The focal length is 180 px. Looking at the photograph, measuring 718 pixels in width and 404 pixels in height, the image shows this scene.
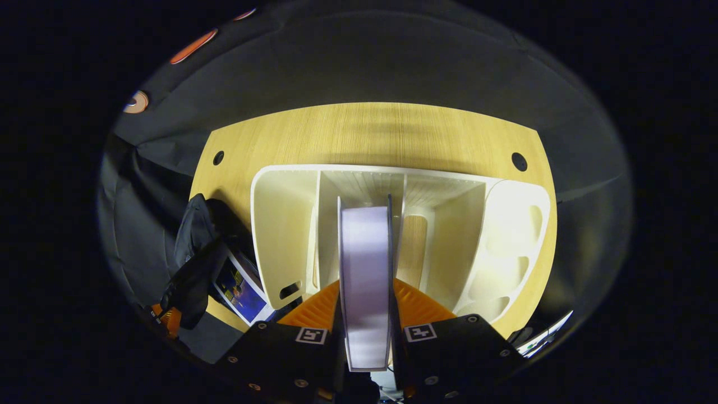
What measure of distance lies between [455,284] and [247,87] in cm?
54.0

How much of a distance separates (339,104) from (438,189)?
0.35 metres

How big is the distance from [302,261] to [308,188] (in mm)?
167

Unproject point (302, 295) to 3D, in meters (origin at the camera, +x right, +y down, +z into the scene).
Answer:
(-0.118, 0.208, 0.317)

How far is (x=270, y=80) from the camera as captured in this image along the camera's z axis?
236mm

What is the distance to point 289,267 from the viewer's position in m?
0.27

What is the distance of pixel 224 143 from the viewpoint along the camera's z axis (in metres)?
0.44

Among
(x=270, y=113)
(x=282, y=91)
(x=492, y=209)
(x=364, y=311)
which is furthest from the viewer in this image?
(x=270, y=113)

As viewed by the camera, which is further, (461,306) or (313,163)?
(313,163)

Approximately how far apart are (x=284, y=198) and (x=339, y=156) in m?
0.17

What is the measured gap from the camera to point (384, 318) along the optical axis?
0.11 m

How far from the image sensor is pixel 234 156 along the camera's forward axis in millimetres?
419

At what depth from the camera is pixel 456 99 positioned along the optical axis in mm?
270

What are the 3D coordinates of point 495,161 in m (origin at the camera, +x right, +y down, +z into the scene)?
(0.297, -0.111, 0.303)

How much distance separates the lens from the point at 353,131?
362 mm

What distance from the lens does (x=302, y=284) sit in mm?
314

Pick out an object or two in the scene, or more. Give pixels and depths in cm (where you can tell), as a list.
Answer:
- shelf (283, 225): 25.2 cm
- bag (193, 264)
- desk (371, 131): 35.5 cm

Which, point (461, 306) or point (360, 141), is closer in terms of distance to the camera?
point (461, 306)
